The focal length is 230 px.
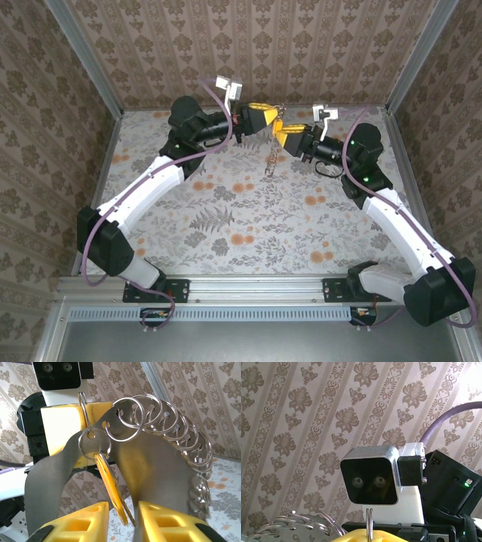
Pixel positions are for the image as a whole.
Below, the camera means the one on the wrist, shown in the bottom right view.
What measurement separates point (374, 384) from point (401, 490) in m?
0.485

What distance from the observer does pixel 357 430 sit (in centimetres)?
65.5

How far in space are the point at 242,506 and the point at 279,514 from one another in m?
0.118

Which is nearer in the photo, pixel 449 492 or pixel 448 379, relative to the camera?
pixel 449 492

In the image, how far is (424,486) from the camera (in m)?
0.245

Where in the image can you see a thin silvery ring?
(369, 529)

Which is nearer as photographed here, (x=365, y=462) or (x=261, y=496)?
(x=365, y=462)

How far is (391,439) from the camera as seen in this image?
65.5 centimetres

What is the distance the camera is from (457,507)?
237 mm

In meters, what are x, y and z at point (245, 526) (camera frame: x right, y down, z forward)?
(-0.371, 0.238, 0.743)

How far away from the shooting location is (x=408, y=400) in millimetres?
630

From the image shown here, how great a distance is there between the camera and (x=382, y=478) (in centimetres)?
16.6

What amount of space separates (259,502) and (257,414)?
0.270m

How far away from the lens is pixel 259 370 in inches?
25.09

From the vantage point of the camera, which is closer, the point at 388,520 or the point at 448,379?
the point at 388,520

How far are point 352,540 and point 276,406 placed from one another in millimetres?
639

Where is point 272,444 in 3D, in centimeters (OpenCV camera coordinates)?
(-25.8, -2.2, 67.9)

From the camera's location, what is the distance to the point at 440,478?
0.239 m
